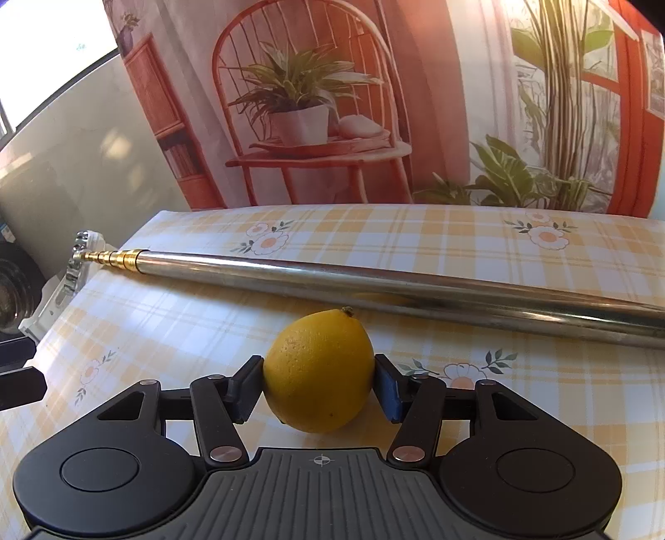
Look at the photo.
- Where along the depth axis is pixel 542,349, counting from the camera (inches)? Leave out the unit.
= 5.8
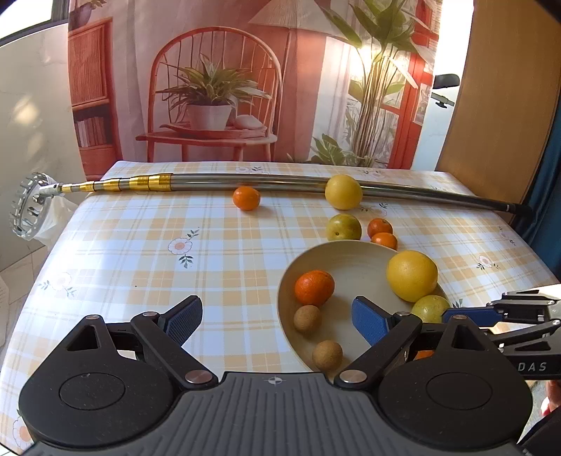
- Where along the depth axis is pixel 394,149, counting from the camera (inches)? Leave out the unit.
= 31.6
